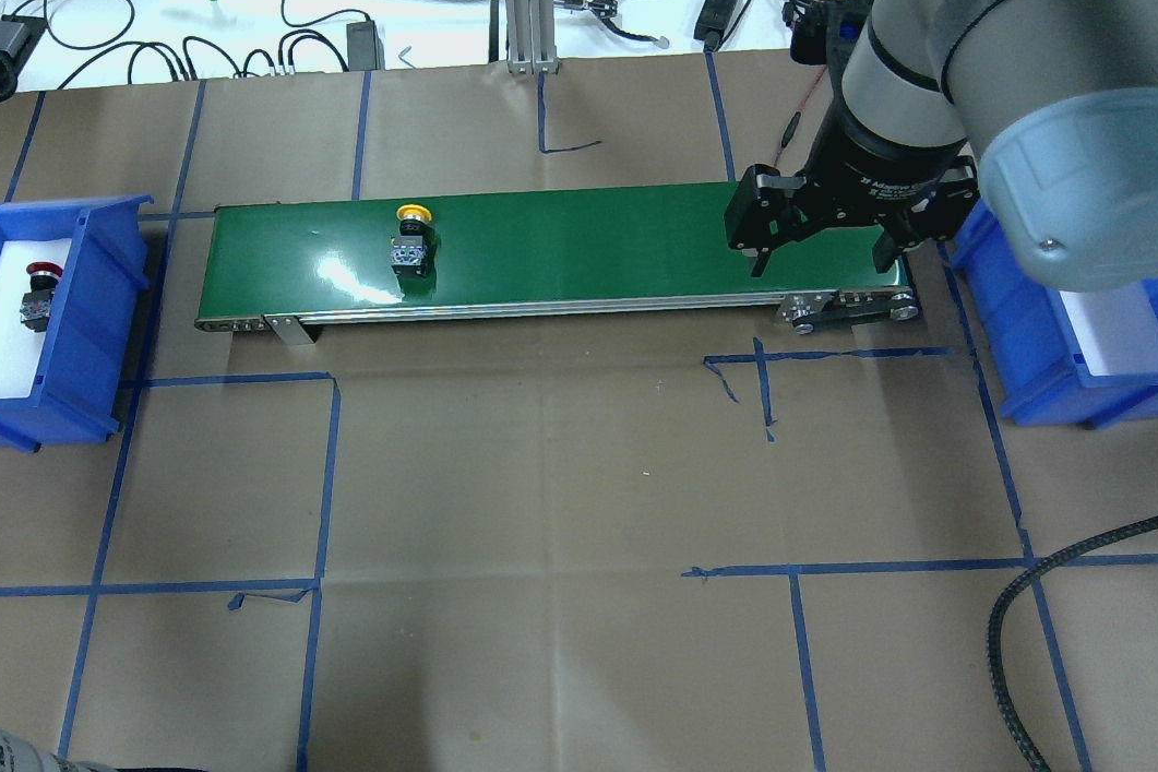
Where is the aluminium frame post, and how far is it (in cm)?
(532, 51), 103.8 cm
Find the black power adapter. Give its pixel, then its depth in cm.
(366, 48), 120.4 cm
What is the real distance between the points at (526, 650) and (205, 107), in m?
0.866
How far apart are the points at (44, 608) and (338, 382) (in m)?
0.383
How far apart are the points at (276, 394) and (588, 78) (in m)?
0.602
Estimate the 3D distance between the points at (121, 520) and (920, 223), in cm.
82.3
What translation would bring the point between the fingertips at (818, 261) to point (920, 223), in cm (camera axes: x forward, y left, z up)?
-5.0, -5.1, 1.8
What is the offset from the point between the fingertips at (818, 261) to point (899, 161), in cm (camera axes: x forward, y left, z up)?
-15.8, 1.5, 3.0
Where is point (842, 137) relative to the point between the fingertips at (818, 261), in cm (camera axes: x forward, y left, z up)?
-15.0, 4.4, 4.6
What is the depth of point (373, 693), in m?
0.747
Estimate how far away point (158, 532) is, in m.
0.830
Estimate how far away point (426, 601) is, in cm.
78.1
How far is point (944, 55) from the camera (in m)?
0.312
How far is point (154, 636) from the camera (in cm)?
78.4
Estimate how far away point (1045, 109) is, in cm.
26.2
